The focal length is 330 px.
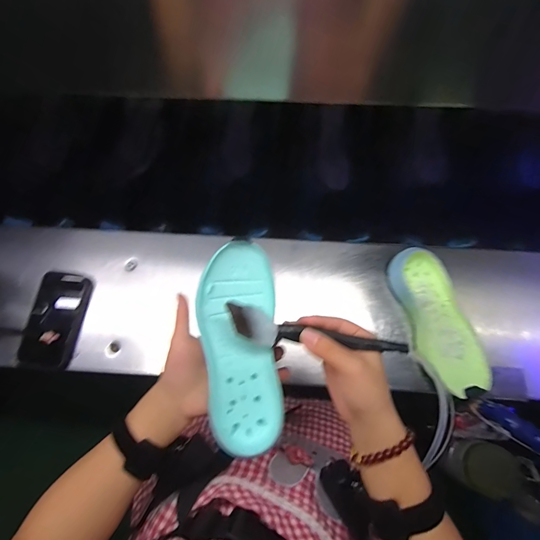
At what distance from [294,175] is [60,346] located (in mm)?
512

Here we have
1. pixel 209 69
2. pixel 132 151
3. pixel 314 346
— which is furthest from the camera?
pixel 132 151

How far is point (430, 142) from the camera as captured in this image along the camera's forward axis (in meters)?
0.66

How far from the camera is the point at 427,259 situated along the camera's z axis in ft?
1.76

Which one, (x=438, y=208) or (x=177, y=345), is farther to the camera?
(x=438, y=208)

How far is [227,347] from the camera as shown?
342 millimetres

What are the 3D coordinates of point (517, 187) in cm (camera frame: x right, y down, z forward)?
(48.2, -16.1, 65.1)

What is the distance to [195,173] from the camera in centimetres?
66.5

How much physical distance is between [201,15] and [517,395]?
72.6cm

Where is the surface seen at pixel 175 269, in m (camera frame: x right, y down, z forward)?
(-0.165, -0.001, 0.582)

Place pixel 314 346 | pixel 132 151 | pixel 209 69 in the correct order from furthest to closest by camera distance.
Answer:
pixel 132 151 → pixel 209 69 → pixel 314 346

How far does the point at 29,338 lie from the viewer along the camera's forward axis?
0.54 meters

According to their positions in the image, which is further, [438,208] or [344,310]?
[438,208]

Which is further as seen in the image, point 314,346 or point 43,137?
point 43,137

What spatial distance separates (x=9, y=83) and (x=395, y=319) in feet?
2.63

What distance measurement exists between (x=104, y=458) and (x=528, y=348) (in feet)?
2.01

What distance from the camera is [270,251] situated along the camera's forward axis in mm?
565

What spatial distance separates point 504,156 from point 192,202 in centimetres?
61.1

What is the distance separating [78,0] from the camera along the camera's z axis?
597 mm

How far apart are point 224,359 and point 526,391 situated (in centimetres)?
46.8

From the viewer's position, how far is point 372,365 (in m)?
0.30

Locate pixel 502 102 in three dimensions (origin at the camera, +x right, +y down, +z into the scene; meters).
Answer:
(0.422, -0.305, 0.608)

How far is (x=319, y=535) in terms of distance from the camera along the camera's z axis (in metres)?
0.35
